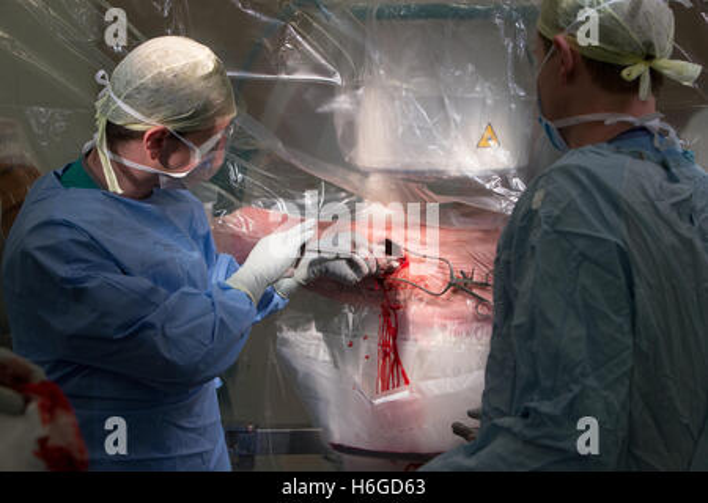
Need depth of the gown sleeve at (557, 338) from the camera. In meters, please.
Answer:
The camera is 1.252 meters from the gown sleeve at (557, 338).
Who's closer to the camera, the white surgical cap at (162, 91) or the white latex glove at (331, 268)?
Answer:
That would be the white surgical cap.
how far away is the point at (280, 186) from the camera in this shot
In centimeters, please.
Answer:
About 182.5 centimeters.
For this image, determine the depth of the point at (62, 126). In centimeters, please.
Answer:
The point at (62, 126) sits about 174.3 centimeters away.
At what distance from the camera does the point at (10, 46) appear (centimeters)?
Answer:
About 166.4 centimeters.
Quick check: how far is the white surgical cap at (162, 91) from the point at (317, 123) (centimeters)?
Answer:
They're about 42.0 centimeters apart.
